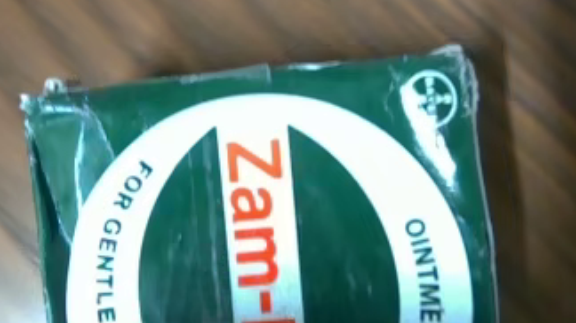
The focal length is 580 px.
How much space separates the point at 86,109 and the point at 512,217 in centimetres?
7.1

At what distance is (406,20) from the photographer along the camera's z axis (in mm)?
104

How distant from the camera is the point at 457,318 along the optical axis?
0.238ft

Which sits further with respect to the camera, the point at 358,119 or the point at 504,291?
the point at 504,291

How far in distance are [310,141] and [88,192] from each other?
3.0cm

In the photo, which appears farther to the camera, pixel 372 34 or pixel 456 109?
pixel 372 34

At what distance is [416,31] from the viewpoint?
104mm

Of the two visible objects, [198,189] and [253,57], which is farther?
[253,57]

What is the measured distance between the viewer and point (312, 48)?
0.105 m

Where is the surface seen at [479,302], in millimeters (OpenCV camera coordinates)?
(24, 18, 73)

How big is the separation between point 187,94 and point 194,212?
0.050ft

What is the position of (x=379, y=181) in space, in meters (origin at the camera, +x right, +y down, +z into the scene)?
(0.012, 0.003, 0.074)

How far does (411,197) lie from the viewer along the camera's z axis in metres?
0.074

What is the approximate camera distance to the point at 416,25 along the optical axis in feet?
0.342

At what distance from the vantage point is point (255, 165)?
7.4 cm

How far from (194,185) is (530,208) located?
2.35 inches

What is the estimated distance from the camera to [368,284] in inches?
2.86

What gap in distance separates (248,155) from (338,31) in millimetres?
40

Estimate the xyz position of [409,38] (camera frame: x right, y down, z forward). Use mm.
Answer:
(21, -22, 104)

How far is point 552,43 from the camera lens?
10.3 centimetres
